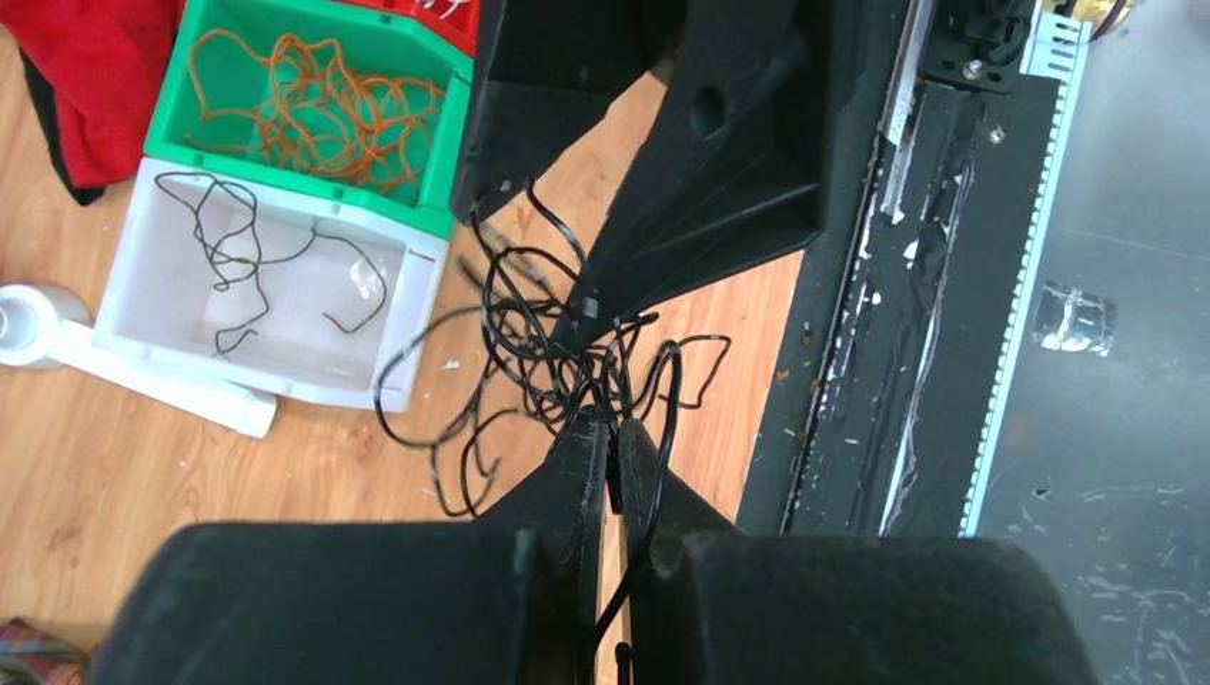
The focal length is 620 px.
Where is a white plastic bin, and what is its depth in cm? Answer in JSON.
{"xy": [161, 246], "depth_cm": 38.7}
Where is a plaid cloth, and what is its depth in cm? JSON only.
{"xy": [52, 657], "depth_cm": 40.9}
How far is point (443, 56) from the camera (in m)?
0.394
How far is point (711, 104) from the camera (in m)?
0.116
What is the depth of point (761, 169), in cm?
14.7
